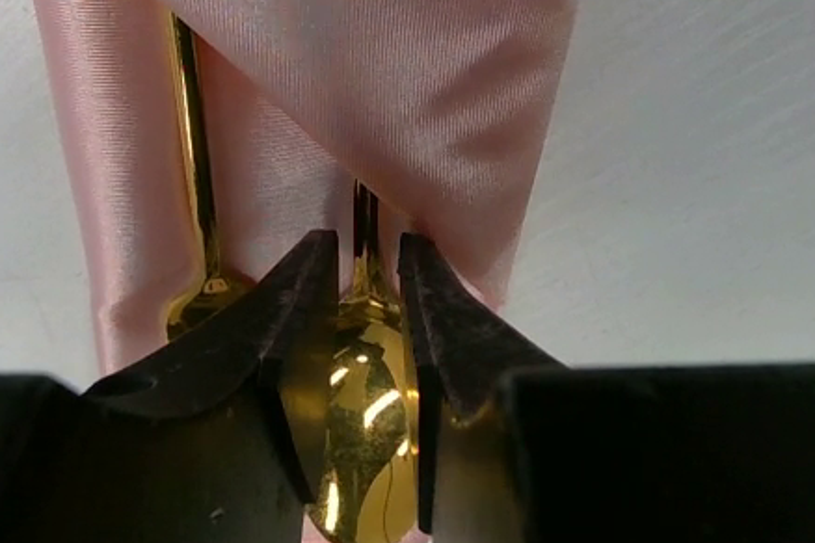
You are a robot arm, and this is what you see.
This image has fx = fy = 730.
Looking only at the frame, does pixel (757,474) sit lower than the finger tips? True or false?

true

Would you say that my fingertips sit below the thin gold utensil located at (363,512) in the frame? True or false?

false

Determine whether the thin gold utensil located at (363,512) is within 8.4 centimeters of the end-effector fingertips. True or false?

true

